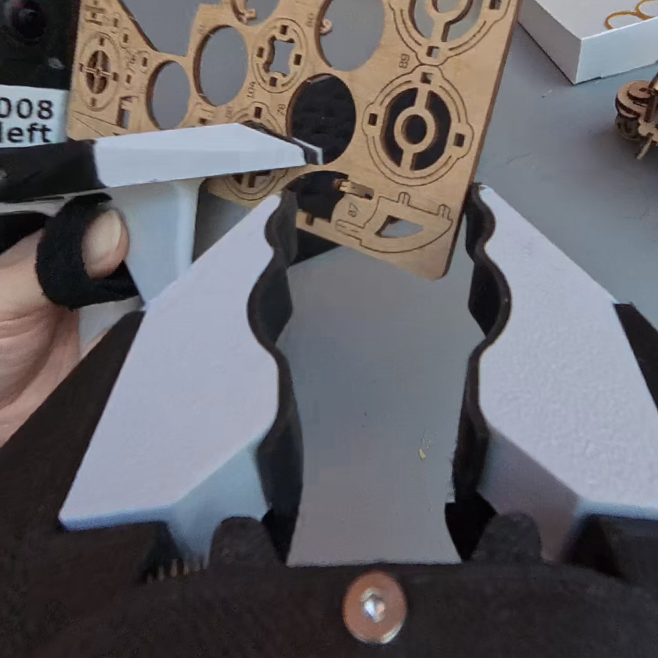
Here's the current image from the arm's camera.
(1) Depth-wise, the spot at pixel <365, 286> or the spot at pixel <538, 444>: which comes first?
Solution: spot at pixel <538, 444>
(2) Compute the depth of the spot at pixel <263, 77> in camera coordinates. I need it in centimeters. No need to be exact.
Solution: 16
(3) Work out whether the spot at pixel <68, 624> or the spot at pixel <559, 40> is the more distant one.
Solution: spot at pixel <559, 40>
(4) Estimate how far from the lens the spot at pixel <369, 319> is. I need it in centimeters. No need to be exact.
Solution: 26
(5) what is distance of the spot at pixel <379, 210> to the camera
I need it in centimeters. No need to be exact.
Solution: 14
